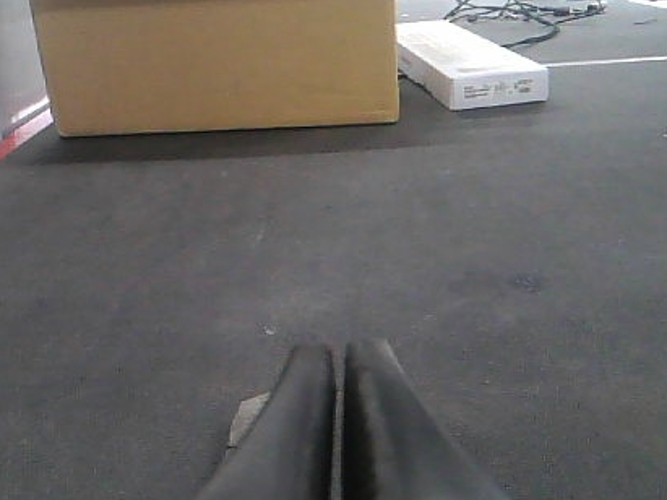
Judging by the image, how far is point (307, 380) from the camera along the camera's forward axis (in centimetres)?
10.6

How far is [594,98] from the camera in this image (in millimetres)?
1098

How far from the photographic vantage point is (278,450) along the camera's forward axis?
89 millimetres

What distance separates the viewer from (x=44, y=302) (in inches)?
23.75

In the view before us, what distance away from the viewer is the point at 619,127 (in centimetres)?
95.5

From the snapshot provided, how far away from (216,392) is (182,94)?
0.637 m

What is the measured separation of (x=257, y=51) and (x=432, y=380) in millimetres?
644

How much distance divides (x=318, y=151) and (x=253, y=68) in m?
0.162

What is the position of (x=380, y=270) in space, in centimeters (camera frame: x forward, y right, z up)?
(61.8, 3.6, -1.6)

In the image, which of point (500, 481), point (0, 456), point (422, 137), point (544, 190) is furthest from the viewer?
point (422, 137)

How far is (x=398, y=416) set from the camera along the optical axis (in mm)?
97

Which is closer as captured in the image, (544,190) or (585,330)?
(585,330)

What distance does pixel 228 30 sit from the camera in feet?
3.259

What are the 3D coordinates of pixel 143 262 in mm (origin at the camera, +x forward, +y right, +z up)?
(662, -157, -10)

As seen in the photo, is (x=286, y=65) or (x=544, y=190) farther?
(x=286, y=65)

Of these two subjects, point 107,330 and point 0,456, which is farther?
point 107,330

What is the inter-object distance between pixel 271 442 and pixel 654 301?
0.503 metres

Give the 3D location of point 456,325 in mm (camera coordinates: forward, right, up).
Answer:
(530, 81, -50)

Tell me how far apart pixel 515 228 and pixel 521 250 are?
4.9 cm

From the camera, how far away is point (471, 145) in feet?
3.038

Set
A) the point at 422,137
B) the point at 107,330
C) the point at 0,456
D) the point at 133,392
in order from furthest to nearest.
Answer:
the point at 422,137, the point at 107,330, the point at 133,392, the point at 0,456

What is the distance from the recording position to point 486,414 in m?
0.438

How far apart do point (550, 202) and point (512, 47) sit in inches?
35.44
